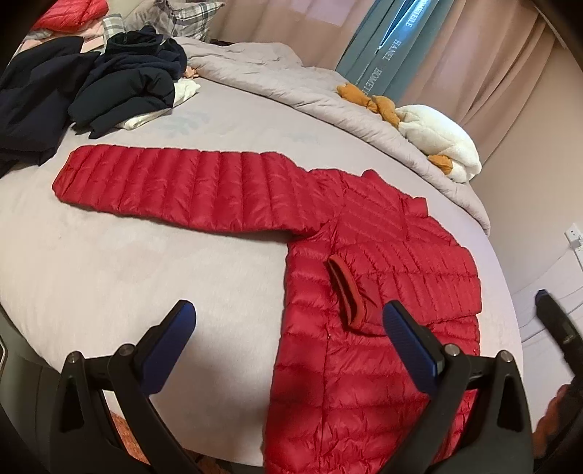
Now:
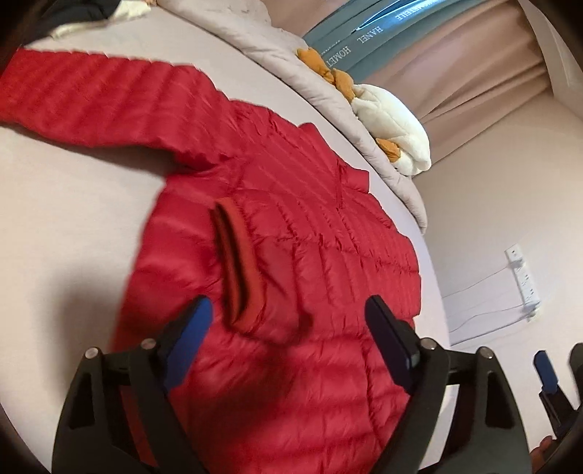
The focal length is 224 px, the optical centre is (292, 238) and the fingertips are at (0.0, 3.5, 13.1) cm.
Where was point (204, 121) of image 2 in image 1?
[303, 201]
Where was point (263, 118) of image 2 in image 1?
[337, 180]
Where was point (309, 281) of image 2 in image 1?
[389, 296]
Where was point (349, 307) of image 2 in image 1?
[416, 310]
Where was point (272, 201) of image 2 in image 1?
[361, 250]
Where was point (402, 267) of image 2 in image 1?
[461, 274]
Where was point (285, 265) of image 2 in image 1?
[374, 289]
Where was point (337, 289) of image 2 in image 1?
[407, 299]
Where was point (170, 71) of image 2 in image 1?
[262, 162]
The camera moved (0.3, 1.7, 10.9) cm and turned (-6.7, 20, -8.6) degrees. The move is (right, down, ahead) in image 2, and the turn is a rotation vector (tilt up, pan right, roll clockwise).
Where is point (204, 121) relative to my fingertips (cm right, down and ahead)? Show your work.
In image 1: (303, 201)
Lens distortion: too large to triangulate
Depth by eye ≈ 17.0 cm
Right of the camera ≈ -7.8 cm
Down from the camera ≈ -10.5 cm
From the fingertips = (right, down, depth) - fingertips = (-7.8, -10.5, 17.0) - (0.0, 3.5, 13.1) = (-7.8, -14.0, 3.9) cm
Is that point where the fingertips would close? no
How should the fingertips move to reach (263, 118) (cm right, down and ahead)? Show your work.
In image 1: (337, 180)
Lens distortion: too large to triangulate
Depth by eye ≈ 27.4 cm
Right of the camera ≈ -3.8 cm
Down from the camera ≈ -16.4 cm
From the fingertips = (right, down, depth) - fingertips = (-3.8, -16.4, 27.4) - (0.0, 3.5, 13.1) = (-3.8, -19.9, 14.3) cm
Is that point where the fingertips would close? no
